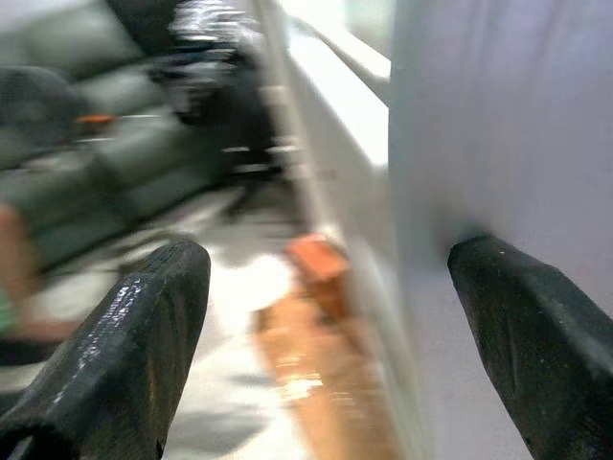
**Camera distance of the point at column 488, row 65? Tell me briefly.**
The camera is 7.5 centimetres from the point at column 488, row 65.

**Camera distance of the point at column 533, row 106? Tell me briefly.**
The camera is 8.0 centimetres from the point at column 533, row 106.

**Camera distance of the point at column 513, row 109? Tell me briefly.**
The camera is 8.0 centimetres from the point at column 513, row 109.

